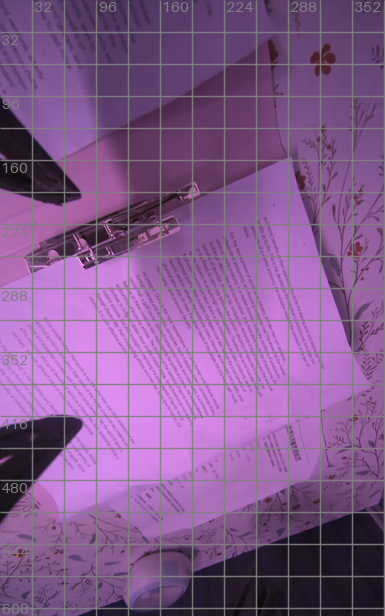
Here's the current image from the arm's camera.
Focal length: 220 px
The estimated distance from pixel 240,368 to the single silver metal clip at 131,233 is 16.1 cm.
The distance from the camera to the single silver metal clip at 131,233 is 15.4 cm.
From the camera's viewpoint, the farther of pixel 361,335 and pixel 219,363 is pixel 361,335.
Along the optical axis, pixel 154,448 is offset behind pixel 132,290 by 5.3 cm.
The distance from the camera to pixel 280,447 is 31.5 cm.
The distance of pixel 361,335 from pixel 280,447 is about 19.2 cm.
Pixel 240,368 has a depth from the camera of 22.5 cm.
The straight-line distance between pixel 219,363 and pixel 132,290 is 10.9 cm.
